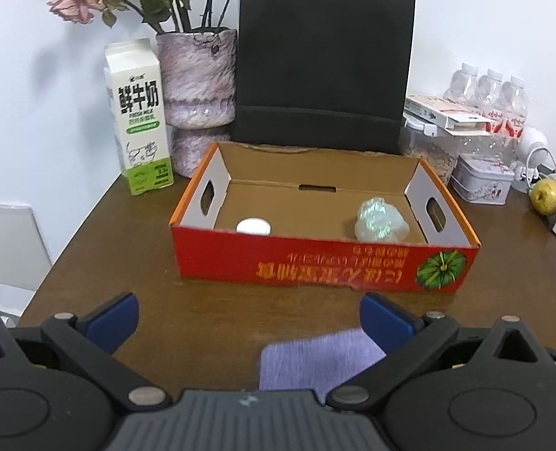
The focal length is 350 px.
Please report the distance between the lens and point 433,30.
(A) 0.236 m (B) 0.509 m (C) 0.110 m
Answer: (B) 0.509 m
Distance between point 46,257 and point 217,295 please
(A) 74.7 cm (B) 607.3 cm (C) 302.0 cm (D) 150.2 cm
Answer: (A) 74.7 cm
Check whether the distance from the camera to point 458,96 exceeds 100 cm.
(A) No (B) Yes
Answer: (A) No
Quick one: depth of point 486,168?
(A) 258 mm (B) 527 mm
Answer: (B) 527 mm
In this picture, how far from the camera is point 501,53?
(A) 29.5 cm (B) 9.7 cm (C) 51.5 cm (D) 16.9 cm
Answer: (C) 51.5 cm
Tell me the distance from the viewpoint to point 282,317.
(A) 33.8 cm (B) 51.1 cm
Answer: (A) 33.8 cm
